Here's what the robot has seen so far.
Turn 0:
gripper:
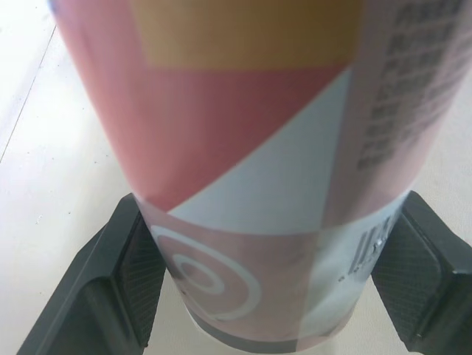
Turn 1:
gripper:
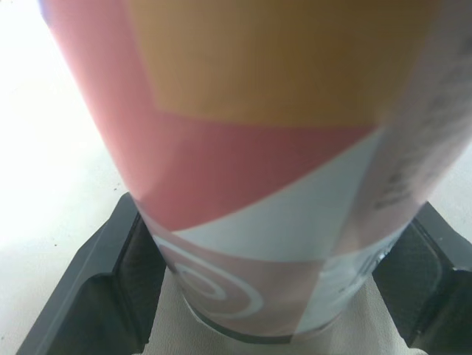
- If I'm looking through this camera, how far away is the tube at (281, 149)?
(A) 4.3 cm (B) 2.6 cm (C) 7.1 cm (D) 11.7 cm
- A
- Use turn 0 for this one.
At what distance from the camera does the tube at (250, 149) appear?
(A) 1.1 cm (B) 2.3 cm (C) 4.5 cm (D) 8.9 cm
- C
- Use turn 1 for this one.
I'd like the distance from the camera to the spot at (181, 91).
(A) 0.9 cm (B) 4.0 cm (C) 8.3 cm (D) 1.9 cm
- B
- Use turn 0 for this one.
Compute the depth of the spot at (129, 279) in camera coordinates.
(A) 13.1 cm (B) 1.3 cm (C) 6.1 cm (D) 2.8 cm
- C
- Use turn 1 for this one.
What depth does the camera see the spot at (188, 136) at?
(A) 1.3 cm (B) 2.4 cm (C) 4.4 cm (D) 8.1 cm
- C
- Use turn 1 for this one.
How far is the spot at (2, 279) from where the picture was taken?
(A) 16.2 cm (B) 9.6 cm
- B
